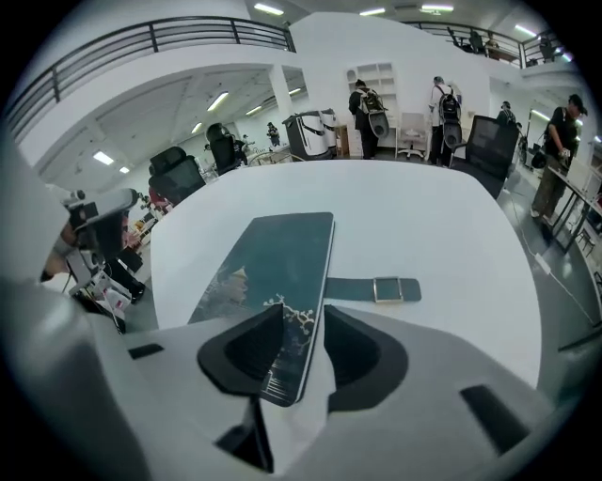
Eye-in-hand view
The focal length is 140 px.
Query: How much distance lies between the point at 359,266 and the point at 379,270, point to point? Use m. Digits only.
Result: 0.022
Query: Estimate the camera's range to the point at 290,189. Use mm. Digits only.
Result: 346
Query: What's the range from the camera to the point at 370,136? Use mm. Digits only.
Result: 2265
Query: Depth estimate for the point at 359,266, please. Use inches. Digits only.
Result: 5.9
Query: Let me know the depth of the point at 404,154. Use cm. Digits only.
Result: 238.1
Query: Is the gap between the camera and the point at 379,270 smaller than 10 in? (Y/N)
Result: Y
